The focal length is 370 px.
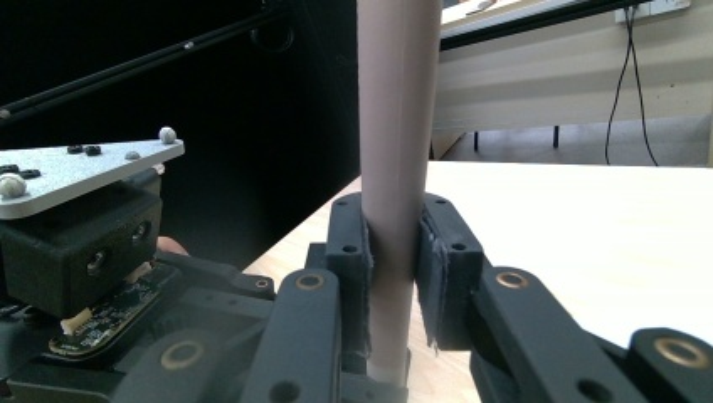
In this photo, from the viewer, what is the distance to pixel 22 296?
115 mm

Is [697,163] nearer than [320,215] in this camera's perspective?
No

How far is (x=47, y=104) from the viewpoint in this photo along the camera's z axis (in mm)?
1003

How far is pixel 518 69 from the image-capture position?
56.61 inches

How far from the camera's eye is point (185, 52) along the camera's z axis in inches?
48.75

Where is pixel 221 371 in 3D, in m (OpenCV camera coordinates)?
(-0.021, 0.026, 0.056)

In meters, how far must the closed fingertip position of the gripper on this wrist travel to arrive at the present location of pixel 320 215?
0.524

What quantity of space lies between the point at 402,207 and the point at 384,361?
58mm

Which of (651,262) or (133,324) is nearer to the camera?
(133,324)

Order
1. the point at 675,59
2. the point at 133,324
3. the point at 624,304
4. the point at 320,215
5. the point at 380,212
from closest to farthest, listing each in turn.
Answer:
the point at 380,212
the point at 133,324
the point at 624,304
the point at 320,215
the point at 675,59

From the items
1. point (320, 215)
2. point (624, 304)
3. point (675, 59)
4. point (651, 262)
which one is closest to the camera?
point (624, 304)

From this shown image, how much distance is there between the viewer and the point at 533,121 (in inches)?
59.61

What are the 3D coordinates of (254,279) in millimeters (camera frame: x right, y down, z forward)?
(-44, 34, 159)

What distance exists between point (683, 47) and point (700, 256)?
1178 millimetres

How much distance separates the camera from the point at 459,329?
3.23 inches

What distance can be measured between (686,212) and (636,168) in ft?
0.319

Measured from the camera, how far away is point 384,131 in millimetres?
78

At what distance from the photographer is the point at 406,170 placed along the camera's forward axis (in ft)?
0.270

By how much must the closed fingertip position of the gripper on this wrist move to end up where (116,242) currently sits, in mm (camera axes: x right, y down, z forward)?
(-98, 9, 23)

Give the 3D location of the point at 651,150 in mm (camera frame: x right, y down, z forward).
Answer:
(1180, -203, 1446)

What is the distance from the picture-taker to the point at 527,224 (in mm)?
418

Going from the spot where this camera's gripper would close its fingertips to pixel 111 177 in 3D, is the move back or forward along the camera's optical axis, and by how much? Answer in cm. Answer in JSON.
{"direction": "forward", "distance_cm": 1.9}

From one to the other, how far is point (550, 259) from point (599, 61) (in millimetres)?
1223

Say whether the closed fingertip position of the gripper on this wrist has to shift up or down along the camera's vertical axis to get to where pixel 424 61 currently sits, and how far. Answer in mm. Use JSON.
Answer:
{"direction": "up", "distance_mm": 34}

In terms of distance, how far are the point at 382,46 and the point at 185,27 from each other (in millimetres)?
1437

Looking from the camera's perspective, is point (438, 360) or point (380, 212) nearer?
point (380, 212)

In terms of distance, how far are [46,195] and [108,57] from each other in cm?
126.6
